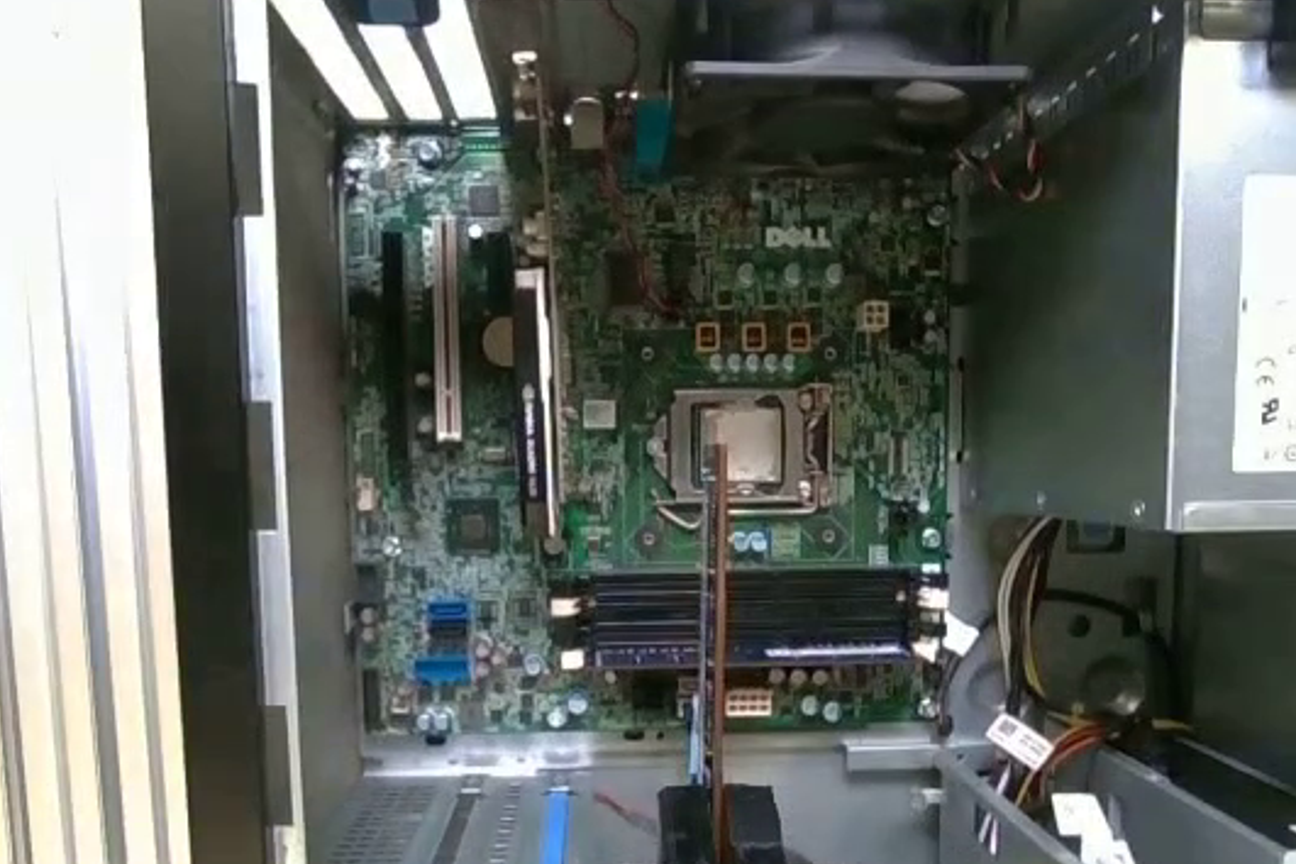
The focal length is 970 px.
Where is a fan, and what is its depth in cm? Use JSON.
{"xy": [809, 72], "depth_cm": 24.8}
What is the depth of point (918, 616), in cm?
39.4
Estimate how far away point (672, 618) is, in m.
0.396
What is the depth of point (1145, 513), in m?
0.272
